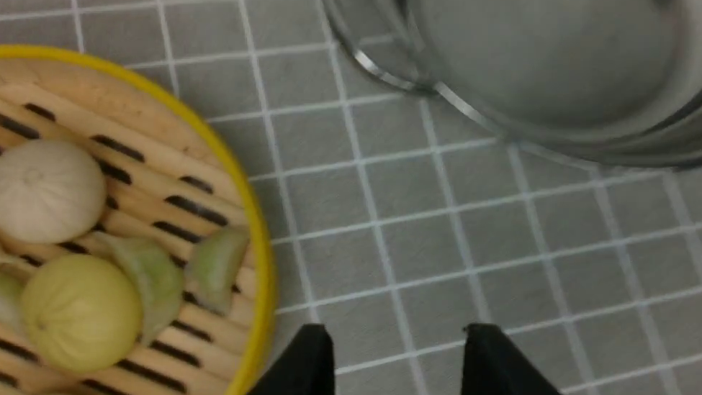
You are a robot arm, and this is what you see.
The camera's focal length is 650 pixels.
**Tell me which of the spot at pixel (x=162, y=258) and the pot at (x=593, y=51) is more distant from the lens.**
Farther: the pot at (x=593, y=51)

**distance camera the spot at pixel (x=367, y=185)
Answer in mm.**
Around 333 mm.

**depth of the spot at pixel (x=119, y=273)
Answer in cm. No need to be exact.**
Depth: 29 cm.

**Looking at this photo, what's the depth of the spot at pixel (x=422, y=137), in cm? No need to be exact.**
34 cm from the camera.

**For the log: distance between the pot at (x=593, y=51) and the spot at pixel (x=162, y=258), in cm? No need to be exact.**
It comes to 25 cm.

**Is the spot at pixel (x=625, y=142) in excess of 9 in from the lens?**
Yes.

